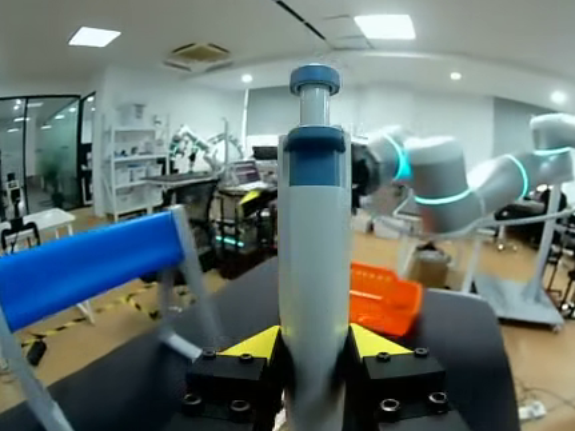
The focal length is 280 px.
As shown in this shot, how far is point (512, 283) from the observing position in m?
2.001

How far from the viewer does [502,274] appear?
2.443 m

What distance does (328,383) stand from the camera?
0.323ft

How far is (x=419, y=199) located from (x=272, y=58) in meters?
4.327

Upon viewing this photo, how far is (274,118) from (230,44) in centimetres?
269.8

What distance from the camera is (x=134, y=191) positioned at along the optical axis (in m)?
4.204

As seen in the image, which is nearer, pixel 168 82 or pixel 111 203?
pixel 111 203

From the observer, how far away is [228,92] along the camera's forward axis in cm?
604.3

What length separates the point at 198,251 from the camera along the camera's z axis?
4.946 feet

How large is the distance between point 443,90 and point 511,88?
1.358m

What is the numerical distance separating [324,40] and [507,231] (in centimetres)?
428.6

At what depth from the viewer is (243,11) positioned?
2.412 m

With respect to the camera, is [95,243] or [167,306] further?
[167,306]

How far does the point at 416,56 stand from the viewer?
3075 millimetres

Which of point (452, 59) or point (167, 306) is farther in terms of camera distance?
point (452, 59)

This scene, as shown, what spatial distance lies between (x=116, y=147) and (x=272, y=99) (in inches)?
139.13

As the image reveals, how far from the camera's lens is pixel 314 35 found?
3091 millimetres

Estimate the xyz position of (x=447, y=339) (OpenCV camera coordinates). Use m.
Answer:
(0.331, 0.262, 0.485)

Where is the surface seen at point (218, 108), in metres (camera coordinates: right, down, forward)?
(-1.566, -2.356, 5.849)

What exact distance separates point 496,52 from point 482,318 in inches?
141.77

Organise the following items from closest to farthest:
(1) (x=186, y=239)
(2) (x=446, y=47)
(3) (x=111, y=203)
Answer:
(1) (x=186, y=239) → (2) (x=446, y=47) → (3) (x=111, y=203)

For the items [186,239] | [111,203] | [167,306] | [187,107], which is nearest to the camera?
[186,239]

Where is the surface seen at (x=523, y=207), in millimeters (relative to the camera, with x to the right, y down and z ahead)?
(3661, -149, 3295)
